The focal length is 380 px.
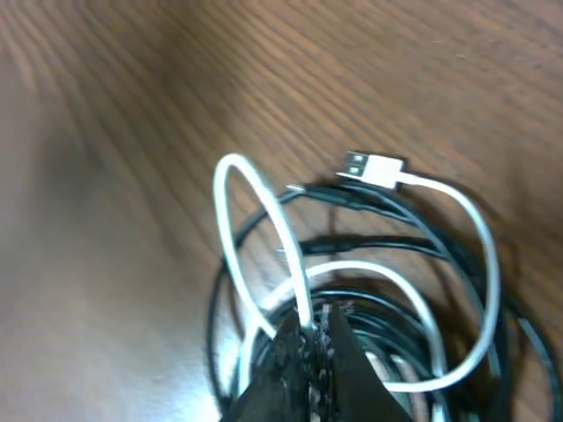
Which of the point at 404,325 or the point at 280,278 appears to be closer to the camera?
the point at 404,325

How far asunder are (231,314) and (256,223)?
4.8cm

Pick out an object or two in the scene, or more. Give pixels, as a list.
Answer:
- black cables (375,245)
- white cable (492,272)

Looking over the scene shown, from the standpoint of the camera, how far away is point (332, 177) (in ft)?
0.583

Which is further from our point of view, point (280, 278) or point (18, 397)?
point (18, 397)

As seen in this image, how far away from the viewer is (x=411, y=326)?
0.150 m

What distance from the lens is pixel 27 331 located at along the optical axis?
0.856 feet

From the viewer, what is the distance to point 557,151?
138 millimetres

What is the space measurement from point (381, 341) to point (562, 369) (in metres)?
0.065

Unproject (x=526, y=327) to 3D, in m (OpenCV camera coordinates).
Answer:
(0.092, 0.044, 0.137)

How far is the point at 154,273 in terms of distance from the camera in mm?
219

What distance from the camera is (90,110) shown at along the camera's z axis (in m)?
0.256

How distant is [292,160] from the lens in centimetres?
18.8

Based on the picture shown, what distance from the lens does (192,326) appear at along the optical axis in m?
0.204

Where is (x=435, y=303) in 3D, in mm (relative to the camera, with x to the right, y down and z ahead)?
(63, 38, 152)

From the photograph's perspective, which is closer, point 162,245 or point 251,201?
point 251,201

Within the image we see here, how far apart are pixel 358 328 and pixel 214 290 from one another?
7.9cm

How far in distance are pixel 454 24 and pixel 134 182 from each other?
7.46 inches
